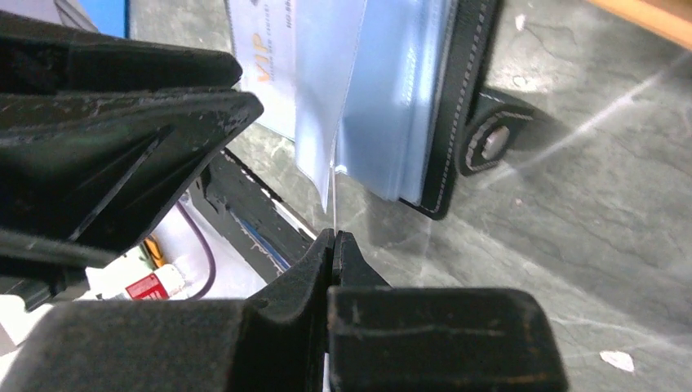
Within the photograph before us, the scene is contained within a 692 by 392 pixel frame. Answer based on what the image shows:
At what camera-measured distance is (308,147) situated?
7.30 inches

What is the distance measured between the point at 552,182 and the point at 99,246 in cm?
15.9

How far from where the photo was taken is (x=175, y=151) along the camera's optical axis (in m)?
0.129

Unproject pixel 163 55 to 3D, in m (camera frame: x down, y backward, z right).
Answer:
(-0.051, -0.130, -0.070)

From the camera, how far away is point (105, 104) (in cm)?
10.3

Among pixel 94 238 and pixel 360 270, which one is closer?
pixel 360 270

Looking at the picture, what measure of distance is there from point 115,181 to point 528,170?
142 millimetres

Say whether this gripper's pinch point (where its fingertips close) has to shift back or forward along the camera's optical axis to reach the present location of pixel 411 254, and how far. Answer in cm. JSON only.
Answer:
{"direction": "forward", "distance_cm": 3.8}

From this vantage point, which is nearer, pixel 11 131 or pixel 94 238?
pixel 11 131

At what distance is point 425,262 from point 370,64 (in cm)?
10.1

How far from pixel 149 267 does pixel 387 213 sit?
28.12 inches

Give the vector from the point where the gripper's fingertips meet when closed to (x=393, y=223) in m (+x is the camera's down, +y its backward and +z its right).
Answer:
(-0.003, -0.038, 0.028)

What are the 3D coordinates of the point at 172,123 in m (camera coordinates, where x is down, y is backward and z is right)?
(-0.024, -0.119, -0.061)

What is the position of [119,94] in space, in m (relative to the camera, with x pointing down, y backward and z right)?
(-0.031, -0.108, -0.072)

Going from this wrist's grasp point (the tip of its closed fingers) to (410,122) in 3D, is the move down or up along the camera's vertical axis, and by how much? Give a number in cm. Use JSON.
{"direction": "up", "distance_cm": 4.7}

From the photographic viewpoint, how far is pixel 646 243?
10.8cm

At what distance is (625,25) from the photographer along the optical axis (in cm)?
9.1

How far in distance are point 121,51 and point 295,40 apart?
7.2cm

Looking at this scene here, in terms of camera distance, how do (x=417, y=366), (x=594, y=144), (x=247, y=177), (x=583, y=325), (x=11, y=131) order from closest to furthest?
(x=417, y=366) → (x=11, y=131) → (x=594, y=144) → (x=583, y=325) → (x=247, y=177)

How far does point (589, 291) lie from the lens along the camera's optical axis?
0.127 metres

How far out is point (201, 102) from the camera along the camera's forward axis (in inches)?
4.75

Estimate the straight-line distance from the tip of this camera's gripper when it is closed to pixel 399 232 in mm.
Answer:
49

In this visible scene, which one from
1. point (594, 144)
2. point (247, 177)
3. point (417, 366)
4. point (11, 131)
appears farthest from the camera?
point (247, 177)

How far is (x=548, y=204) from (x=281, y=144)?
163mm

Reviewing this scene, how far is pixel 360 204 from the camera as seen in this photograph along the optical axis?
0.658ft

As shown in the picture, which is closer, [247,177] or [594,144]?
[594,144]

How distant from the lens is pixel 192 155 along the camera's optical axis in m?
0.136
